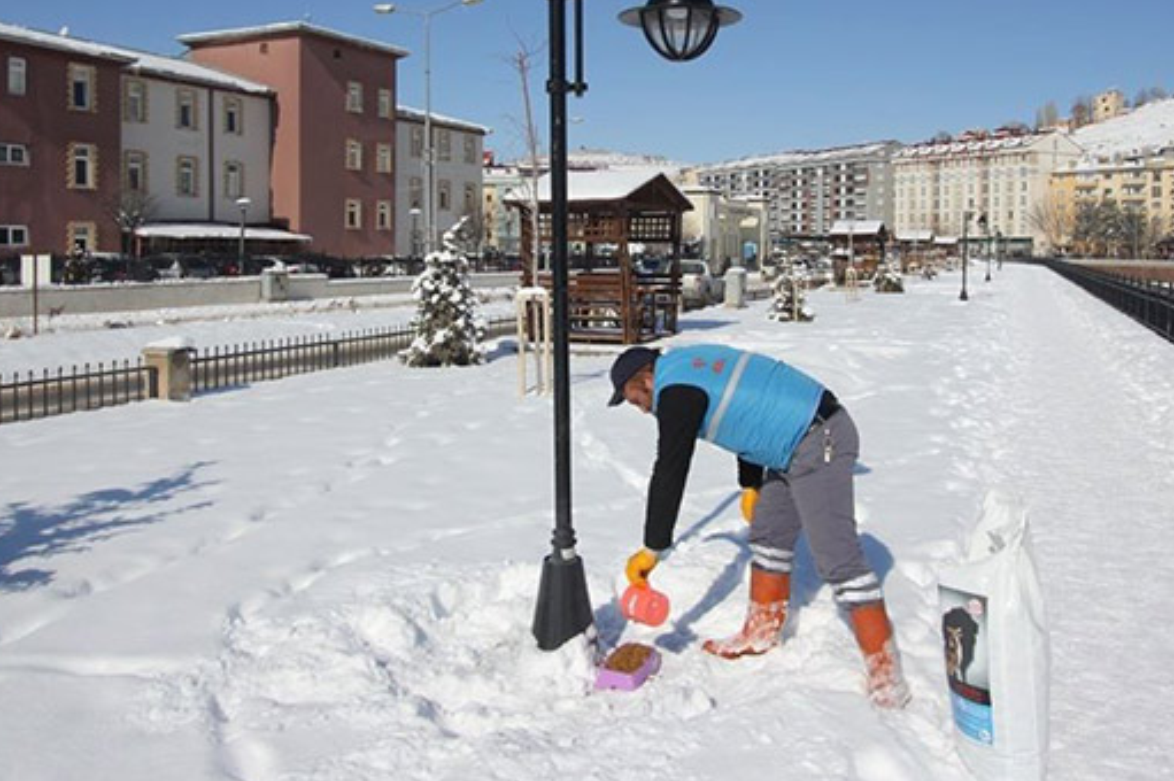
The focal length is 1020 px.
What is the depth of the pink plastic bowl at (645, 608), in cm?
425.8
